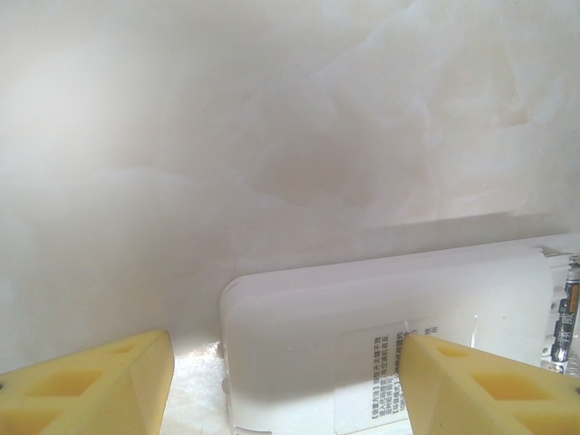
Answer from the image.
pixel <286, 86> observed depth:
3.4 inches.
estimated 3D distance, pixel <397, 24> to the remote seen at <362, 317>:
3.0 inches.
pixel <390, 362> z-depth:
3.7 inches.
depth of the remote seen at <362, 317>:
3.4 inches.
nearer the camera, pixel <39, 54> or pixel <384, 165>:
Pixel <39, 54>.
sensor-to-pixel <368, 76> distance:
3.6 inches.
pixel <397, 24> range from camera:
3.6 inches.
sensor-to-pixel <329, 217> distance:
3.9 inches.
